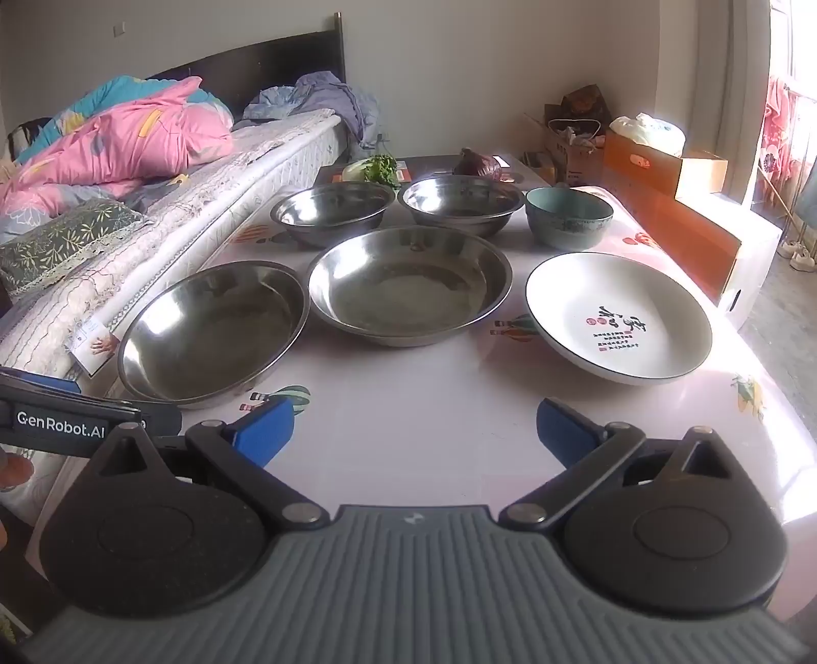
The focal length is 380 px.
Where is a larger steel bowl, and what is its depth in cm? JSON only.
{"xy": [392, 286], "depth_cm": 39.0}
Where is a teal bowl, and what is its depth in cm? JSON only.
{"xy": [571, 220], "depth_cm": 39.1}
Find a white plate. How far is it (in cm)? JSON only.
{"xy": [614, 314], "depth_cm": 33.0}
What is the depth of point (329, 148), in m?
1.42
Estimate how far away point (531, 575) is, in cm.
4.2
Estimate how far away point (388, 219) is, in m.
0.53
